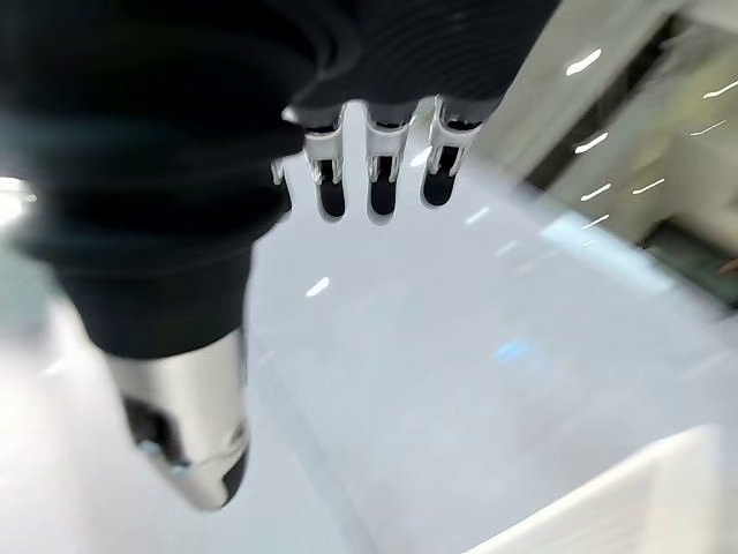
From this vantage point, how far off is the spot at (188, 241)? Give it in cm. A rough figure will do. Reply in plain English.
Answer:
I'd estimate 6 centimeters.
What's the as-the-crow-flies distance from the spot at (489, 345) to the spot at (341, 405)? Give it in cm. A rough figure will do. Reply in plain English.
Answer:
Somewhere around 29 centimeters.
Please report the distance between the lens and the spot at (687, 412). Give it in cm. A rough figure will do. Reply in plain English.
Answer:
The camera is 44 centimeters from the spot at (687, 412).
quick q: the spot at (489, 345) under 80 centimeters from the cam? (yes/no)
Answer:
Yes.
